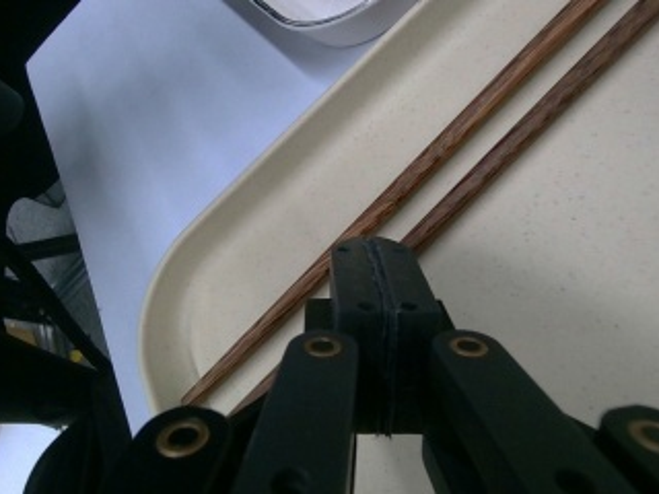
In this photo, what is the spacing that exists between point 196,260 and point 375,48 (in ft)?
0.283

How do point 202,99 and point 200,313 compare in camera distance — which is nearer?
point 200,313

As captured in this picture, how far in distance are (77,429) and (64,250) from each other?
1.042 meters

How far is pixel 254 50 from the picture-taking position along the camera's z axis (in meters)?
0.177

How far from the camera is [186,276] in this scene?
147mm

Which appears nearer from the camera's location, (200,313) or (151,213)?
(200,313)

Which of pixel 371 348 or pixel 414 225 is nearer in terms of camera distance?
pixel 371 348

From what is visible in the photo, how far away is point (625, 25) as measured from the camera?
104 mm

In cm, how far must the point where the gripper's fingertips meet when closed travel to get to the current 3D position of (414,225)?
1.9

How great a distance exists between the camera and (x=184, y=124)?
0.607ft

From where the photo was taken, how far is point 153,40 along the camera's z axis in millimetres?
219

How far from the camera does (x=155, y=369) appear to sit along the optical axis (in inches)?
5.26

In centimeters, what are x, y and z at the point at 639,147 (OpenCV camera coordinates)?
(6.8, -2.2, 9.8)

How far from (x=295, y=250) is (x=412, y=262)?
0.187 feet

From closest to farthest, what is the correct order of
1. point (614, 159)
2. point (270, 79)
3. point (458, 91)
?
point (614, 159)
point (458, 91)
point (270, 79)

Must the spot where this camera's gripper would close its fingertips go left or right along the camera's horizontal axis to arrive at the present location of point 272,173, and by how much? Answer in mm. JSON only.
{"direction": "left", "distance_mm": 26}

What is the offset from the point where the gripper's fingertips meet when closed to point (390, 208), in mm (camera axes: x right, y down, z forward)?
(8, -17, 7)

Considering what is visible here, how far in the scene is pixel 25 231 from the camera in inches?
52.99

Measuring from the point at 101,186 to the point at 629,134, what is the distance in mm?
198

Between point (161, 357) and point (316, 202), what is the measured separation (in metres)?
0.067

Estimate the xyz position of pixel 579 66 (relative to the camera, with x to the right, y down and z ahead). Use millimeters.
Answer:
(60, -43, 106)

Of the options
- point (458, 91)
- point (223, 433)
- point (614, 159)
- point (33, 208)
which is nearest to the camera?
point (223, 433)

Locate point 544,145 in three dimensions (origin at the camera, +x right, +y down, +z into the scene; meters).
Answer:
(0.052, -0.025, 0.108)

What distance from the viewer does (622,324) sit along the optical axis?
9.0cm

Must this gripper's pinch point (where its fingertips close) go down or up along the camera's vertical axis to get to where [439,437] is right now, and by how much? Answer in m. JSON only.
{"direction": "down", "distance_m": 0.023}

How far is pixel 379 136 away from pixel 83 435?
0.246 metres

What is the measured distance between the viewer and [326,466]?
0.046 metres
